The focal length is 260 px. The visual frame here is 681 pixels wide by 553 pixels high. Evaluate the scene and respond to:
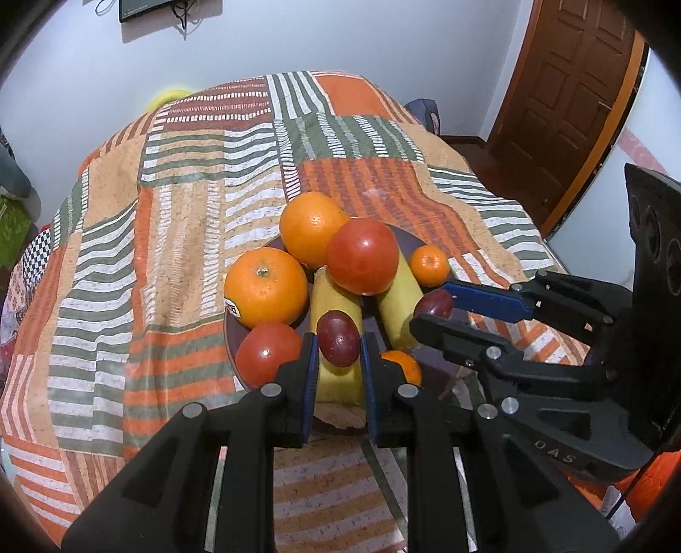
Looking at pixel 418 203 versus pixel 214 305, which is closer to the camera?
pixel 214 305

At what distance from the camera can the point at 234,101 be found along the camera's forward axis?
354mm

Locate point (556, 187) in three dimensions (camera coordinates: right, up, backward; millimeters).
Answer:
(1504, 607, -1289)

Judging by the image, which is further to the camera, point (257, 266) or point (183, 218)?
point (183, 218)

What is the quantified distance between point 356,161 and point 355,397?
0.286m

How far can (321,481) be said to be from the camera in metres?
0.134

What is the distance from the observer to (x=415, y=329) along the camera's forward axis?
13.2cm

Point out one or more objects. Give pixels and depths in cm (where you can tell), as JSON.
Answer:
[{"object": "striped patchwork cloth", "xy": [178, 221], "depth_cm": 24.5}, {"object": "dark red grape", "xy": [338, 343], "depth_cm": 11.4}, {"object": "dark round plate", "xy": [232, 335], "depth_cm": 18.3}, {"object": "wooden door", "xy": [570, 106]}]

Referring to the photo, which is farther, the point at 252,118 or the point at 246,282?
the point at 252,118

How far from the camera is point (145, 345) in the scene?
169mm

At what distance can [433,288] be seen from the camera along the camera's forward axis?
0.710ft

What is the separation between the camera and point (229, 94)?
358mm

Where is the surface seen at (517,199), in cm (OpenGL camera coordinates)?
(120.2, 51.0, -143.5)

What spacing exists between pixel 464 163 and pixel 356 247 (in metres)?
0.392

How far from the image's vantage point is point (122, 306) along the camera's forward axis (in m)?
0.199

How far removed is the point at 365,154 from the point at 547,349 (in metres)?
0.327

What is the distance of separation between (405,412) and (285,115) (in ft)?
1.404

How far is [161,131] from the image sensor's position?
273mm
